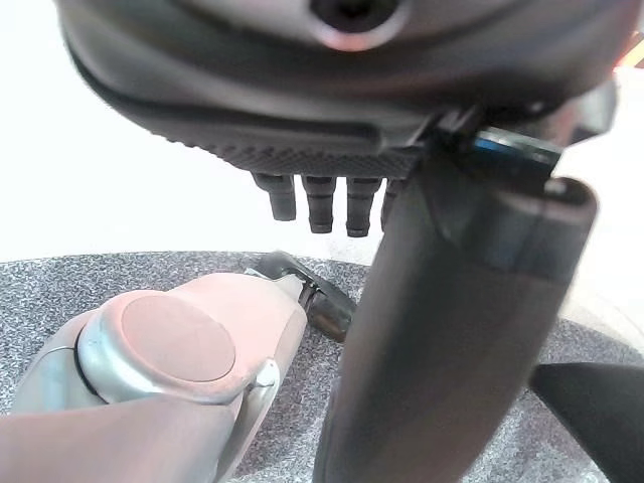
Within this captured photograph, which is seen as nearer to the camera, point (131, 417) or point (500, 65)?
point (500, 65)

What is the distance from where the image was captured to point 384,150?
0.063m

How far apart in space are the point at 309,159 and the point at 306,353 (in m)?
0.447

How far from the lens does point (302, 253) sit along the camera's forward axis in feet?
1.586

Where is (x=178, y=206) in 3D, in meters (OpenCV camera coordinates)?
(-0.242, -0.075, 0.468)

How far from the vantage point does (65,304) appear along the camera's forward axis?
0.446 m

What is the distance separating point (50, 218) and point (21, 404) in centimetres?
45.7

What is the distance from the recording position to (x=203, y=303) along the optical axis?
19.9cm

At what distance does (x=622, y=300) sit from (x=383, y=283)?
2.268 feet

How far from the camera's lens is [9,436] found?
0.084 m

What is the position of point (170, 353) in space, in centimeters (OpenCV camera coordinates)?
(-7.9, 4.6, 14.5)

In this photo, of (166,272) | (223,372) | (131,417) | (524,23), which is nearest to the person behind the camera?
(524,23)

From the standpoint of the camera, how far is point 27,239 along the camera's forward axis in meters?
0.441

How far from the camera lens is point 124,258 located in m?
0.456

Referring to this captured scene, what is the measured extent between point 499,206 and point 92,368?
6.28 inches

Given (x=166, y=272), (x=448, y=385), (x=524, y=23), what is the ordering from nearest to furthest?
(x=524, y=23), (x=448, y=385), (x=166, y=272)

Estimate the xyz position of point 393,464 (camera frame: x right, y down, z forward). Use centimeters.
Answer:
(1.3, 4.9, 7.2)

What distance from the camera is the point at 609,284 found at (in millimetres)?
540

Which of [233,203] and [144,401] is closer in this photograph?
[144,401]

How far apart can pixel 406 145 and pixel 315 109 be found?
0.020m

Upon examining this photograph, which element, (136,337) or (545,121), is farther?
(136,337)

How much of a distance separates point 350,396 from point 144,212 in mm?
494

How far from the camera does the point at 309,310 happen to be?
1.434 ft
